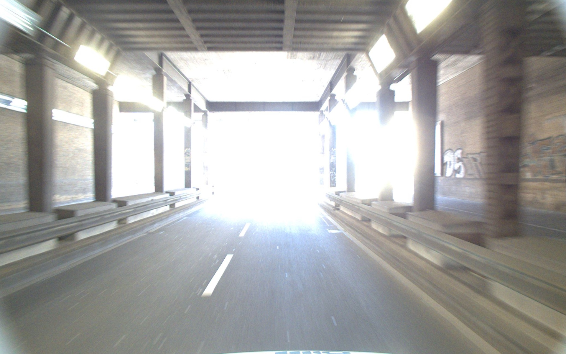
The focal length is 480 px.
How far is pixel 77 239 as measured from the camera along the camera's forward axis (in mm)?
10028

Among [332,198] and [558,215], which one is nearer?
[558,215]

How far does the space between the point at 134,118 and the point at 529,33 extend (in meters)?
35.8

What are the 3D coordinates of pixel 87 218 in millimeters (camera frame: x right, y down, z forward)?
(-4367, 927, 10400)

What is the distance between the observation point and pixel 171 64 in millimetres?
20713

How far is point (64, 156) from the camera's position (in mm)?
24018

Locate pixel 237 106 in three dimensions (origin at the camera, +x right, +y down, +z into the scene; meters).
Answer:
(-3.48, -4.48, 32.84)

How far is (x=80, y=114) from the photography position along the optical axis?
25.8 meters

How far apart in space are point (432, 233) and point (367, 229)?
458cm

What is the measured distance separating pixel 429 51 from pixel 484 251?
16.9ft

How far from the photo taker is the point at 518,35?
6.22 metres

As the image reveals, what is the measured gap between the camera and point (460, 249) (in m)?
6.50

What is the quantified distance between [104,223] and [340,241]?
562cm

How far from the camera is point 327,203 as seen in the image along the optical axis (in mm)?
22729

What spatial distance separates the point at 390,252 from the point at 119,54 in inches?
351

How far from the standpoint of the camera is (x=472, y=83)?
22.2 metres

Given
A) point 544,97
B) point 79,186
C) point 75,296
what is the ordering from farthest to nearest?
1. point 79,186
2. point 544,97
3. point 75,296

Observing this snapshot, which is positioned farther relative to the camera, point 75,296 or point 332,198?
point 332,198

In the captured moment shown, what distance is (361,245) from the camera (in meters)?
10.9

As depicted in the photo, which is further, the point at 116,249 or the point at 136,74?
the point at 136,74

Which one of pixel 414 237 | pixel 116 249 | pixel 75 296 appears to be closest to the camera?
pixel 75 296

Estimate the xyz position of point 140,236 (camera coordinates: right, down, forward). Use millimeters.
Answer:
(-3985, 1596, 12883)

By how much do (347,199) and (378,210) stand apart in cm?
518
